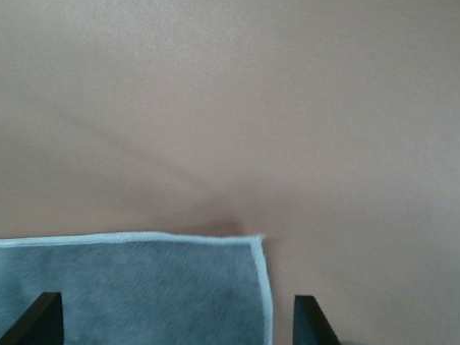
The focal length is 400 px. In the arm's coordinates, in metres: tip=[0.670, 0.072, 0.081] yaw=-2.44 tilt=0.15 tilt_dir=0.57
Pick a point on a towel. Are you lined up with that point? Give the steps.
Towel: at (168, 312)
Where the gripper would land: (208, 242)
Offset right in the image ≈ -0.028 m
Offset up in the image ≈ -0.050 m
Image right, in the arm's axes = (cos(yaw), sin(yaw)) = (cos(-2.44), sin(-2.44)) = (-0.764, -0.645)
Image up, in the arm's axes = (-sin(yaw), cos(yaw)) = (0.645, -0.764)
Move = offset right × image right + offset up × image up = -0.028 × (-0.764, -0.645) + (-0.050) × (0.645, -0.764) = (-0.011, 0.056) m
Goal = tip + move = (0.670, 0.072) + (-0.011, 0.056) = (0.659, 0.128) m
Length of the move = √((-0.011)² + 0.056²) = 0.057 m
Lined up (within 0.02 m)? 0.057 ≥ 0.02, so no
